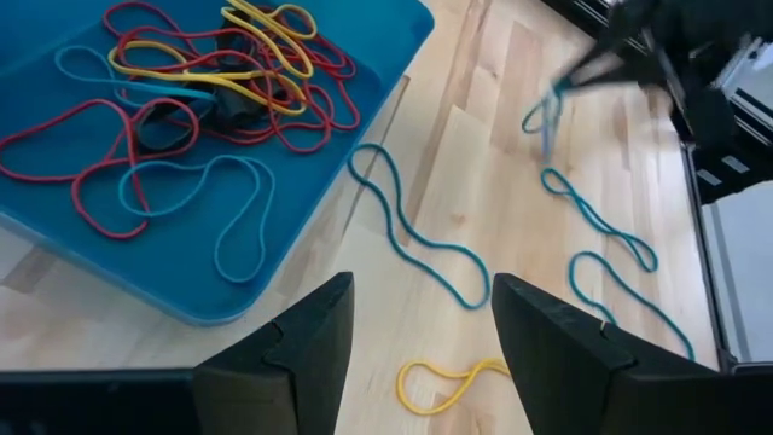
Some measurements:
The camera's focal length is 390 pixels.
How should the TCP move, along its own three axes, to reach the curved stretch near column 471, row 306? Give it in centimetres. A rough figure will do.
Answer: 5cm to the right, then 9cm down, then 14cm forward
